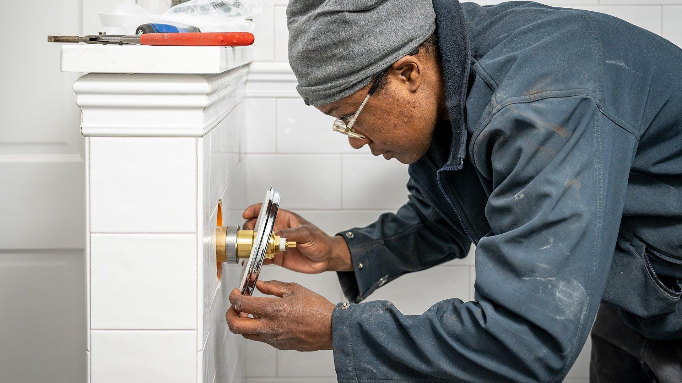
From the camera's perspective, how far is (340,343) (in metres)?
0.80

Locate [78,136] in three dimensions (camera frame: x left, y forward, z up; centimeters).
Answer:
(66, 140, 14)

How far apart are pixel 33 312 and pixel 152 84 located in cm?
104

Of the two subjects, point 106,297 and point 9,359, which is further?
point 9,359

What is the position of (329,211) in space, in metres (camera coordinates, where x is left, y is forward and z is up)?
(0.03, 1.54, -0.06)

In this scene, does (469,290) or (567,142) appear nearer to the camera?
(567,142)

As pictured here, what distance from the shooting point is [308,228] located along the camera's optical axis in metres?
1.17

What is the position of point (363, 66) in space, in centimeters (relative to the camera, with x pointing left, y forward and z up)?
(-3, 80, 18)

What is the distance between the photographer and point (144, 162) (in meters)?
0.72

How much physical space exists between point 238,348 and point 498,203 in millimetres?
916

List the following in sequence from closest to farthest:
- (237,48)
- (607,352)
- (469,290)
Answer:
(237,48)
(607,352)
(469,290)

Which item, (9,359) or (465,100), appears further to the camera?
(9,359)

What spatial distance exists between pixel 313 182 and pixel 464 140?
742 millimetres

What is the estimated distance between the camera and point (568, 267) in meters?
0.68

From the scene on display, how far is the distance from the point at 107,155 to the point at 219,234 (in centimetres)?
25

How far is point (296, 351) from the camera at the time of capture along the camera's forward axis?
163cm

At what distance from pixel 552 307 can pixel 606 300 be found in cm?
28

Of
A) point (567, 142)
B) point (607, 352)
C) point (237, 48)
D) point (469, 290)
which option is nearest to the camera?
point (567, 142)

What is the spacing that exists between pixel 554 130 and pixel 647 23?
1012 millimetres

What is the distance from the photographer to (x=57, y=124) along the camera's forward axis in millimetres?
1385

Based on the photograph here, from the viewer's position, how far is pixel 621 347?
119 centimetres

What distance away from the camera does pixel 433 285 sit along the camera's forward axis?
157 cm

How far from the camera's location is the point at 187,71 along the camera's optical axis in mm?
682
